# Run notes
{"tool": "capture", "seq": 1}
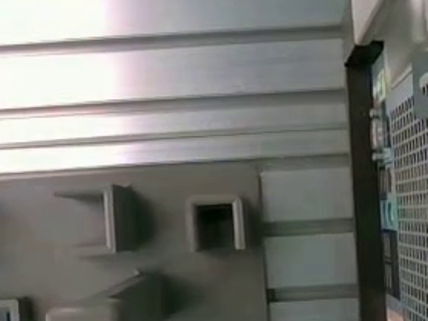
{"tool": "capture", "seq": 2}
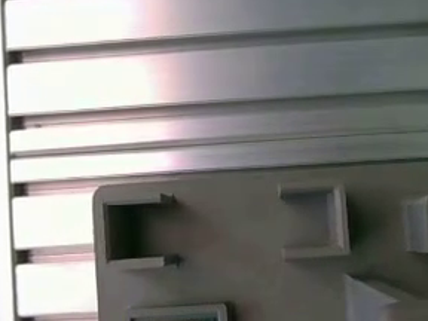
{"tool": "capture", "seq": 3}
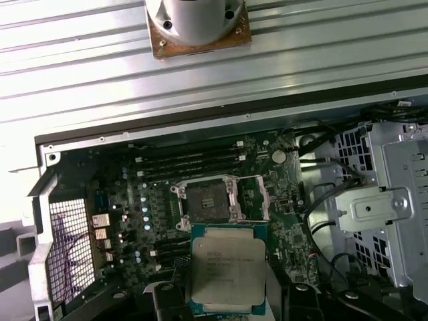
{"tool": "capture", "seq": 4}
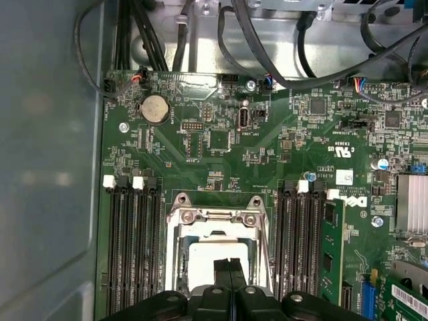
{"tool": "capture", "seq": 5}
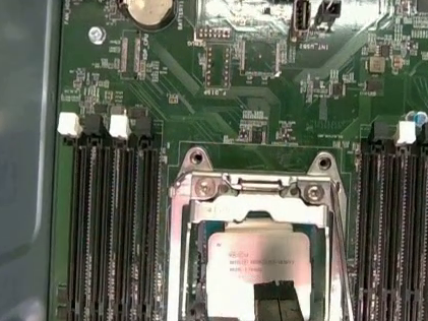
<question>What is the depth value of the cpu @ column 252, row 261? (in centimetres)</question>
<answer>16.9 cm</answer>
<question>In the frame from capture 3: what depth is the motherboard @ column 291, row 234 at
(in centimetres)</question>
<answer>38.7 cm</answer>
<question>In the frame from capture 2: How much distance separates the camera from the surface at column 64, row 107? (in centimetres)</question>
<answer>35.8 cm</answer>
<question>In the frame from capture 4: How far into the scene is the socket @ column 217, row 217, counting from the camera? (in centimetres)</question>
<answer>19.4 cm</answer>
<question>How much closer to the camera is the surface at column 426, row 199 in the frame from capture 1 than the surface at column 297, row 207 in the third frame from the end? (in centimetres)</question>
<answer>13.7 cm</answer>
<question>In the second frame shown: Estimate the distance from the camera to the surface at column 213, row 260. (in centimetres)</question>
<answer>33.5 cm</answer>
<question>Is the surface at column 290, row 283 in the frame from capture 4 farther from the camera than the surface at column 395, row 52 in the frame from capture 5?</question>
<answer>yes</answer>
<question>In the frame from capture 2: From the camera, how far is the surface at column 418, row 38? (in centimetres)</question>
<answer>34.5 cm</answer>
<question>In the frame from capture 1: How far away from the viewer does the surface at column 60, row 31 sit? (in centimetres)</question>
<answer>38.7 cm</answer>
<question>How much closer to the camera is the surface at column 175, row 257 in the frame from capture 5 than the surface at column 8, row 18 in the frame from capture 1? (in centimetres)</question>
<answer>21.2 cm</answer>
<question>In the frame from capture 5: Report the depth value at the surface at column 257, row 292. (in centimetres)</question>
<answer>14.6 cm</answer>
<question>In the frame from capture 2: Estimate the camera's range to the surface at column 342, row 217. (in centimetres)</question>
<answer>29.2 cm</answer>
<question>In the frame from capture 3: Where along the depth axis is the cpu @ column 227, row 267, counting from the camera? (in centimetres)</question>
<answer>15.3 cm</answer>
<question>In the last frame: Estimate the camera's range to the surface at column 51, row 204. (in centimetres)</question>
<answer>18.3 cm</answer>
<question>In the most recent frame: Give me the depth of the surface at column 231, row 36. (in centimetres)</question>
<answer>17.4 cm</answer>
